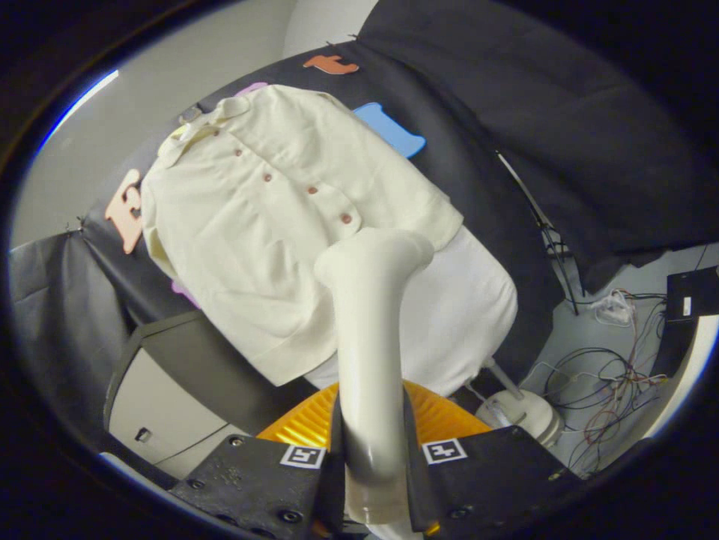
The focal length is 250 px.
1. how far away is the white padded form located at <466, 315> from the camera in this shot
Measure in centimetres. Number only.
31.2
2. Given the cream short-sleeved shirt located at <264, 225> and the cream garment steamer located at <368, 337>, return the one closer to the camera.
cream garment steamer
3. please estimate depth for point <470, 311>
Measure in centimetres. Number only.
31.2
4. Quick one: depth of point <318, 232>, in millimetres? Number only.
329
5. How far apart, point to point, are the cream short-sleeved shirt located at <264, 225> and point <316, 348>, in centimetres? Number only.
21.3
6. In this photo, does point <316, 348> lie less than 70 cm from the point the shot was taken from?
yep
